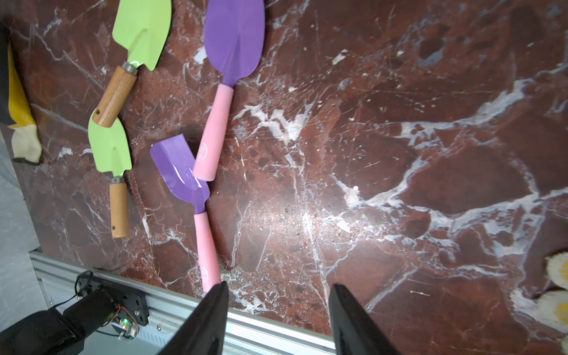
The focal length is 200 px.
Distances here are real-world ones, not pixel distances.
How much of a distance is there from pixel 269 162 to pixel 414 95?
0.15m

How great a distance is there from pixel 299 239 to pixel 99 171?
34.0 cm

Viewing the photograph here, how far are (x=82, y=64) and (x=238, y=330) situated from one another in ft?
1.50

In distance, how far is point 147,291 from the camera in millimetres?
379

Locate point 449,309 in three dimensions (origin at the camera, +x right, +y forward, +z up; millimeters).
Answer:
(178, 206, -127)

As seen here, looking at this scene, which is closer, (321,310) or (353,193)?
(353,193)

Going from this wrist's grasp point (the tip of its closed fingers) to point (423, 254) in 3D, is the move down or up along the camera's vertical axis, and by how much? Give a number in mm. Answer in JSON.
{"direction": "down", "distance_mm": 22}

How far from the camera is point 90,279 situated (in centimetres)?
42.3

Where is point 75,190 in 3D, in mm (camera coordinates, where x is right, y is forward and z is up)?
(-393, 387, -23)

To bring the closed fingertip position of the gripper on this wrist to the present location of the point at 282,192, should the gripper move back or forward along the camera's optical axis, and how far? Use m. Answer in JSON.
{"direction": "forward", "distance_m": 0.145}

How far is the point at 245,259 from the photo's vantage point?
283 mm

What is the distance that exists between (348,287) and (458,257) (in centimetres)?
11.3

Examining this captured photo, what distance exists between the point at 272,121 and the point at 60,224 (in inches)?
21.09

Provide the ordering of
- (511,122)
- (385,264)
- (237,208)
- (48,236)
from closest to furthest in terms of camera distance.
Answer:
(511,122), (385,264), (237,208), (48,236)

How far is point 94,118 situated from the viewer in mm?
268

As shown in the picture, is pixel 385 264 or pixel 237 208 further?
pixel 237 208

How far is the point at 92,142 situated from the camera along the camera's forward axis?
1.046 ft

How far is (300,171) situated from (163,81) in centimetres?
21.2

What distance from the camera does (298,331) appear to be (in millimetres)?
278

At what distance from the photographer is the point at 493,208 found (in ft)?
0.57

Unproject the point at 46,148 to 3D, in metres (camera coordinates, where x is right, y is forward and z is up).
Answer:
(-0.452, 0.389, 0.054)

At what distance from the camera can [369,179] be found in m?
0.20

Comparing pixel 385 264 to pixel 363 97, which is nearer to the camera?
pixel 363 97

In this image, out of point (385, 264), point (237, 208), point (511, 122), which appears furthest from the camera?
point (237, 208)

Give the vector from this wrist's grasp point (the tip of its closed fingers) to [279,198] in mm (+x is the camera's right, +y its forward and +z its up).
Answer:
(2, 148, 27)

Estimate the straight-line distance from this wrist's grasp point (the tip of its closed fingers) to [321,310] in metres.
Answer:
0.20

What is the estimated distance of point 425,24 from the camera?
16.3 cm
